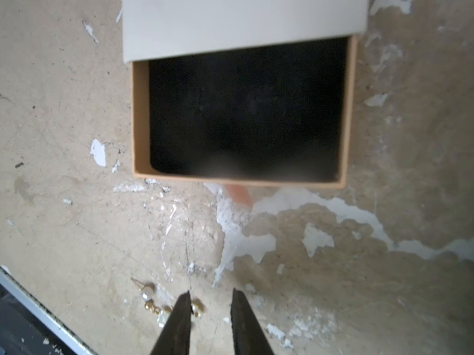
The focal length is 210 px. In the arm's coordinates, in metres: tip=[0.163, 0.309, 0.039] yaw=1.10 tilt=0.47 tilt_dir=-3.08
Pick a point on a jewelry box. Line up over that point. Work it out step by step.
Jewelry box: pixel (245, 29)
Where the gripper would land: (223, 273)
Error right in the image ≈ 0.014 m
Error up in the image ≈ 0.106 m
Image right, in the arm's axes = (cos(yaw), sin(yaw)) = (cos(1.10), sin(1.10)) = (0.454, 0.891)
Image up, in the arm's axes = (-sin(yaw), cos(yaw)) = (-0.891, 0.454)
Move = error right × image right + error up × image up = 0.014 × (0.454, 0.891) + 0.106 × (-0.891, 0.454) = (-0.088, 0.061) m
Target = tip + move = (0.163, 0.309) + (-0.088, 0.061) = (0.075, 0.370) m
Distance to move = √((-0.088)² + 0.061²) = 0.107 m
Lined up to begin with (within 0.02 m)? 0.107 ≥ 0.02, so no
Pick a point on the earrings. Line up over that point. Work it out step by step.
Earrings: pixel (147, 293)
Where the gripper would land: (223, 273)
Error right in the image ≈ -0.049 m
Error up in the image ≈ -0.016 m
Image right, in the arm's axes = (cos(yaw), sin(yaw)) = (cos(1.10), sin(1.10)) = (0.454, 0.891)
Image up, in the arm's axes = (-sin(yaw), cos(yaw)) = (-0.891, 0.454)
Move = error right × image right + error up × image up = -0.049 × (0.454, 0.891) + (-0.016) × (-0.891, 0.454) = (-0.008, -0.051) m
Target = tip + move = (0.163, 0.309) + (-0.008, -0.051) = (0.155, 0.258) m
Distance to move = √((-0.008)² + (-0.051)²) = 0.052 m
Lined up to begin with (within 0.02 m)? 0.052 ≥ 0.02, so no
